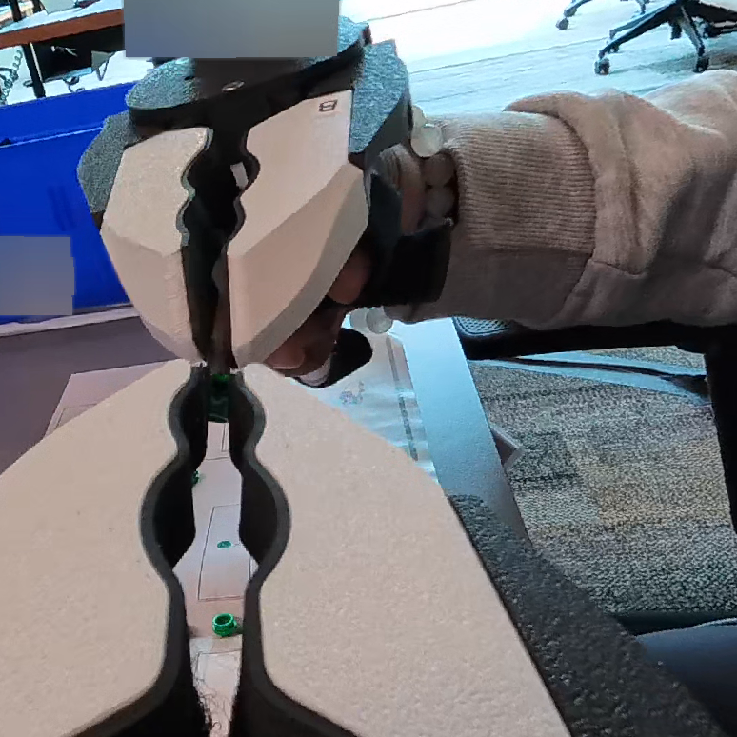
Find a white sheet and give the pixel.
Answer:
[223,557]

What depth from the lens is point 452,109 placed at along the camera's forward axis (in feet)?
11.788

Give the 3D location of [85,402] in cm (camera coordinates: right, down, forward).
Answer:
(-14.7, 1.8, 37.0)

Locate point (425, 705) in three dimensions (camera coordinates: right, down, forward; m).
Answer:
(0.004, 0.031, 0.070)

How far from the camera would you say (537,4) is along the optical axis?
529.8 centimetres

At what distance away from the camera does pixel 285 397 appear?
114mm

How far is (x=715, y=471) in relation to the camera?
137.3cm

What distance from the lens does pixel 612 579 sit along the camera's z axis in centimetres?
118.3

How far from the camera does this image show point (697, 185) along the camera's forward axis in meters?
0.322

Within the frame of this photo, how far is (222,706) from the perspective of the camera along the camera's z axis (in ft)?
0.690

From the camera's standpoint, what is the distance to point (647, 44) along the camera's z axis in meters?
3.966
